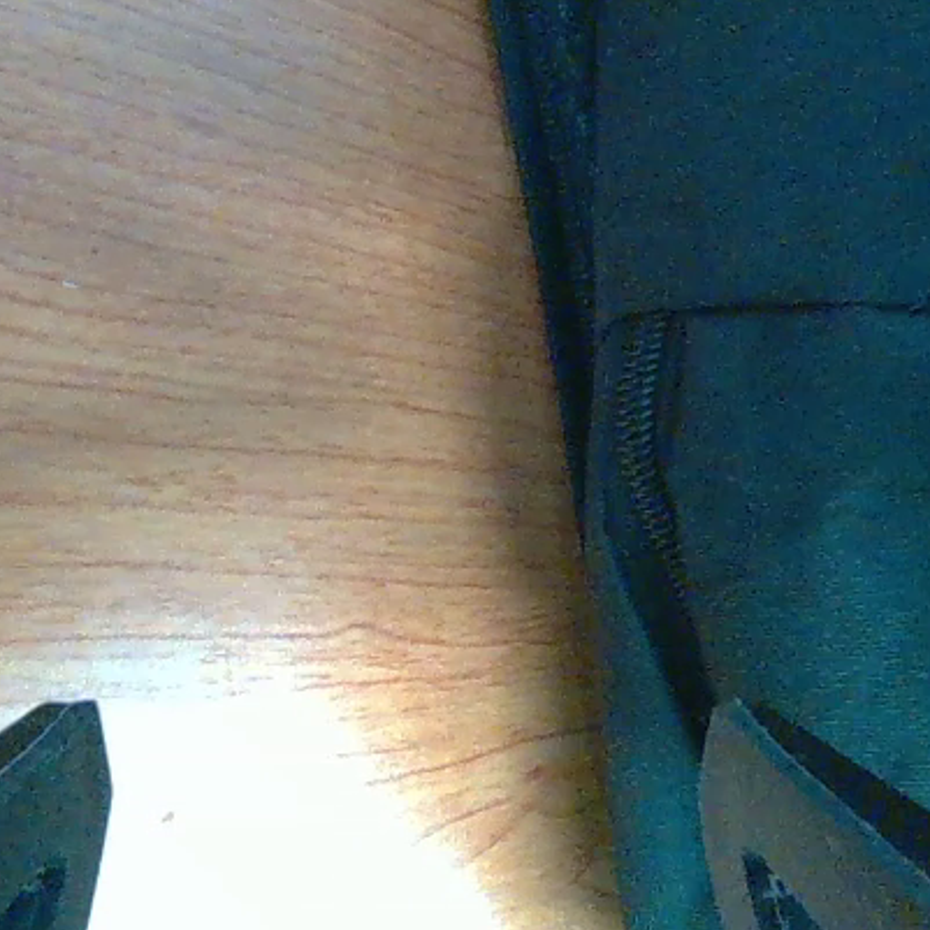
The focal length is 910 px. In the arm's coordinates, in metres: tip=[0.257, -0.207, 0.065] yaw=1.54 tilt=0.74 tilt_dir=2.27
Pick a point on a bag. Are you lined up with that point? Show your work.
Bag: pixel (829, 114)
Where the gripper would land, going straight down: (211, 667)
Gap right in the image ≈ 0.060 m
Gap up in the image ≈ 0.078 m
Image right, in the arm's axes = (cos(yaw), sin(yaw)) = (cos(1.54), sin(1.54)) = (0.031, 1.000)
Image up, in the arm's axes = (-sin(yaw), cos(yaw)) = (-1.000, 0.031)
Move = gap right × image right + gap up × image up = 0.060 × (0.031, 1.000) + 0.078 × (-1.000, 0.031) = (-0.076, 0.062) m
Goal = tip + move = (0.257, -0.207) + (-0.076, 0.062) = (0.181, -0.145) m
Distance to move = √((-0.076)² + 0.062²) = 0.098 m
Lined up (within 0.02 m)? 0.098 ≥ 0.02, so no
